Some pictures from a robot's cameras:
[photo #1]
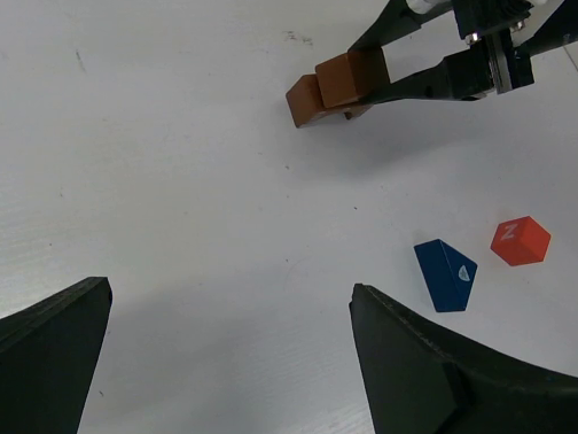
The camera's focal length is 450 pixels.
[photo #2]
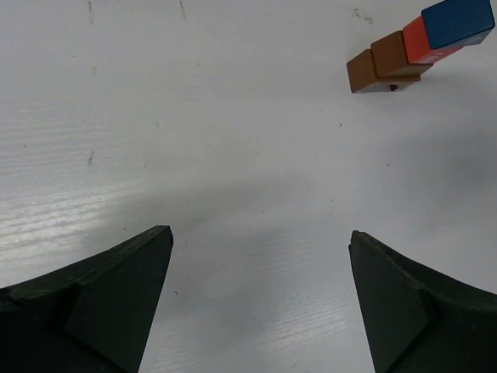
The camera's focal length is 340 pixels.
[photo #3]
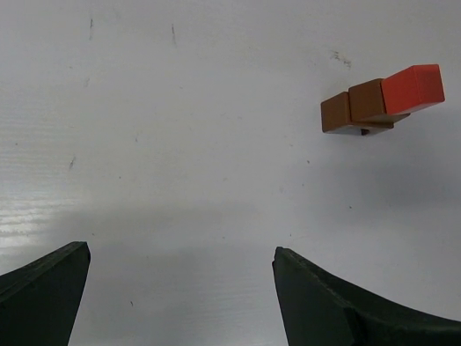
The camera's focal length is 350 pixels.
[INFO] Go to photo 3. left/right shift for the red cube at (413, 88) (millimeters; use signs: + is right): 172
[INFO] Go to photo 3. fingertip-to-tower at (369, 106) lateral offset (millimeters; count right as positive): 153
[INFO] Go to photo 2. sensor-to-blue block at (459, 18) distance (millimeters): 228
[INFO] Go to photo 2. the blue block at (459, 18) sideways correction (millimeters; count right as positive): 134
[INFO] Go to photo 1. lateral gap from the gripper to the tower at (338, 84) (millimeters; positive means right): 68
